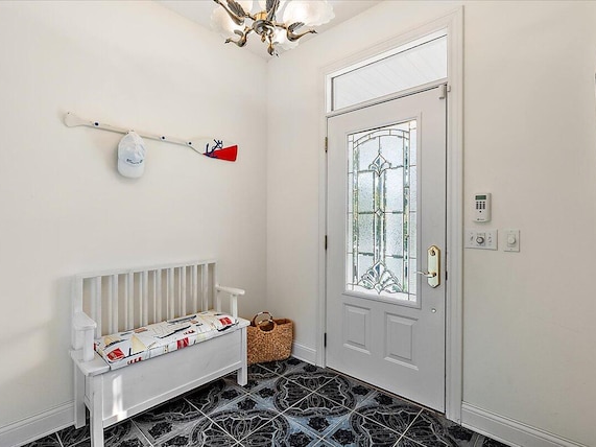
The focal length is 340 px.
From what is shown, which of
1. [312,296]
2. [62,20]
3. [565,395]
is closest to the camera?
[565,395]

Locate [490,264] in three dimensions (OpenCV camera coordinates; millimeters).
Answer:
(1108, 237, 1927)

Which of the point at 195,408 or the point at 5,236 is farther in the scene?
the point at 195,408

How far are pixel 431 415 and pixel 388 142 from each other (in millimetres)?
1813

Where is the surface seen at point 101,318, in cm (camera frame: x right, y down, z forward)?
(-128, 62, 221)

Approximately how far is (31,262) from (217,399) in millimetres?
1430

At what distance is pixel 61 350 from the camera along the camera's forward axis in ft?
6.73

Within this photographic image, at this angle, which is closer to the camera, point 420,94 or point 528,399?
point 528,399

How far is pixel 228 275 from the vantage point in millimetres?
2966

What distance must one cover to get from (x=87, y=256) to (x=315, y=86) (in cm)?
214

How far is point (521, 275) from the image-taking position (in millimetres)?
1822

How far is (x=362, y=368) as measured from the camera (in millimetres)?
2542

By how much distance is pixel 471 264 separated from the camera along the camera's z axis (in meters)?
2.00

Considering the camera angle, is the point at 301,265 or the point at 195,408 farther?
the point at 301,265

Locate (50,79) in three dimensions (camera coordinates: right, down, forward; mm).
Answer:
(-1468, -853, 2016)

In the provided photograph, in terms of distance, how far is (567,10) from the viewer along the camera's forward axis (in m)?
1.68

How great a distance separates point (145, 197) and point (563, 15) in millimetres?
2695

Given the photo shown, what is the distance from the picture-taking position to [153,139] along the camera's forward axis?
2.46 meters

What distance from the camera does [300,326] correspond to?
9.79ft

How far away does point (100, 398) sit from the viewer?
5.89 feet

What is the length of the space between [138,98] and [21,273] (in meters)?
1.33

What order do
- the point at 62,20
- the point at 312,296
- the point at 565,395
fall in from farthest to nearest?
the point at 312,296
the point at 62,20
the point at 565,395

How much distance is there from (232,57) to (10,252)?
2.21m
